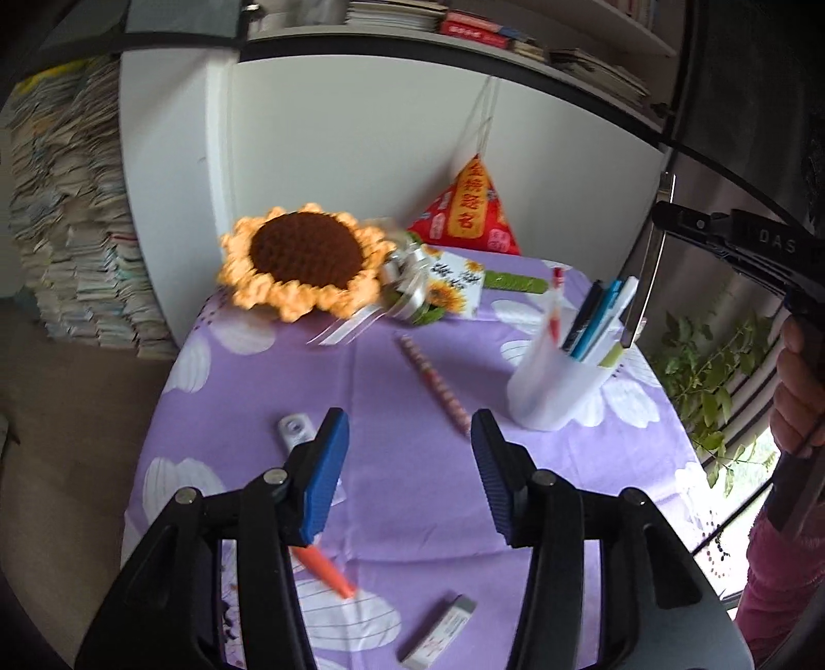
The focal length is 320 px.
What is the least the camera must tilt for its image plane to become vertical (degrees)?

43°

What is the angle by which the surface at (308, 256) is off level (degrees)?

38°

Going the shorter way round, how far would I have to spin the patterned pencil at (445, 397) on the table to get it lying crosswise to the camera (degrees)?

60°

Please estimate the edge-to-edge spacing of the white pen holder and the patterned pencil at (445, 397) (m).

0.04 meters

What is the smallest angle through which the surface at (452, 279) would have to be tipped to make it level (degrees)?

9°

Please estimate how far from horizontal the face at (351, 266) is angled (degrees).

54°

